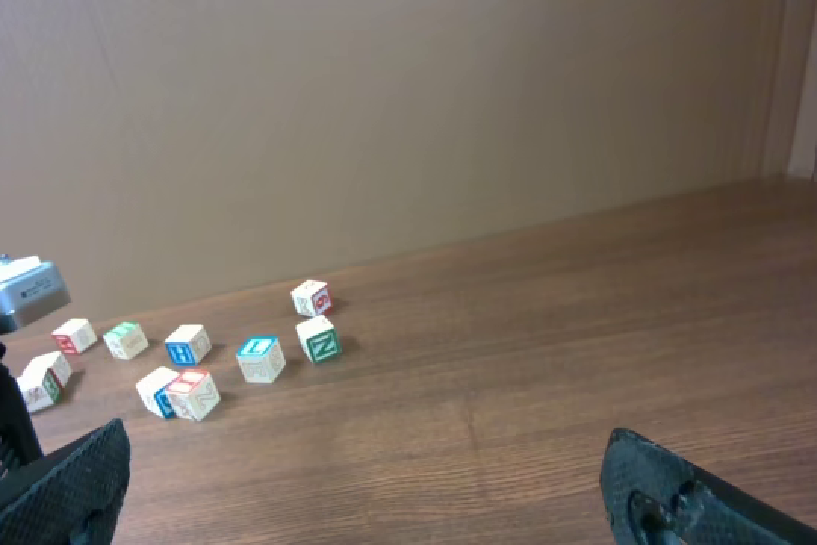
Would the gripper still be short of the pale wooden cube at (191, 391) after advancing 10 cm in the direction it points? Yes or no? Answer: yes
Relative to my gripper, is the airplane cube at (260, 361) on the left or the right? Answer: left
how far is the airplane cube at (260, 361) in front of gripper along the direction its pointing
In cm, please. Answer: approximately 29.1 cm
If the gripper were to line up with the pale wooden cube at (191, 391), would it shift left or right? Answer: left
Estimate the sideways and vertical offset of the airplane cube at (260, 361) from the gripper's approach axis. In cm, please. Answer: left by 9.5 cm; down by 18.2 cm
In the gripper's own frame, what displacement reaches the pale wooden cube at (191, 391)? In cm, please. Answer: left by 14.8 cm; down by 19.0 cm; forward by 25.7 cm
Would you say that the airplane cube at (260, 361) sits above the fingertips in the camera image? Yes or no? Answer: yes
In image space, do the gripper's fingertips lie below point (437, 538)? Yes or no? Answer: no
